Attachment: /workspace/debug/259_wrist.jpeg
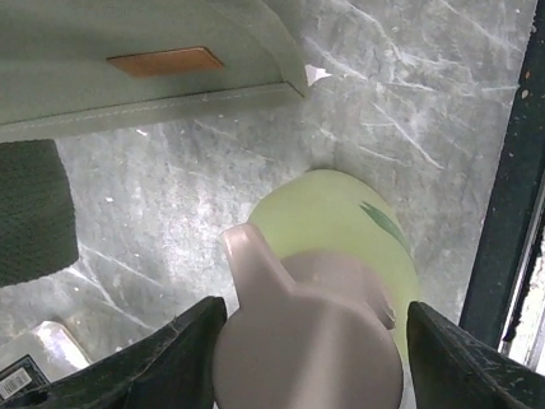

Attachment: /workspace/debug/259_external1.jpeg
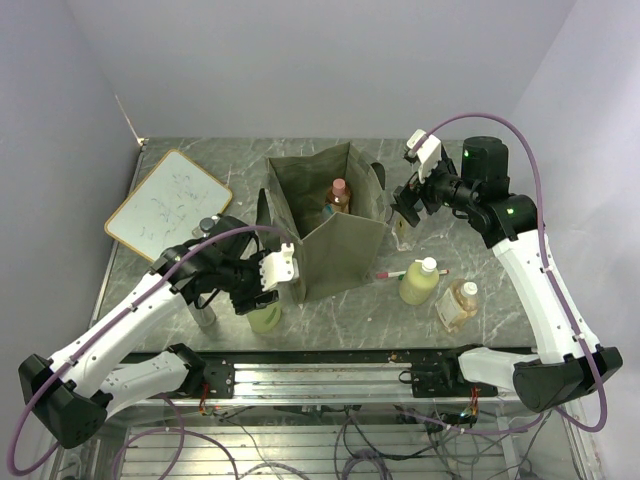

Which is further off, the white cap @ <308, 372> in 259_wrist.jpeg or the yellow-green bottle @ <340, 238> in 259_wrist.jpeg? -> the yellow-green bottle
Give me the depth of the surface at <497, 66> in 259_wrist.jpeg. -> 10.5 inches
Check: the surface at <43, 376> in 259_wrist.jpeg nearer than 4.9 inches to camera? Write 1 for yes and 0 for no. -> 0
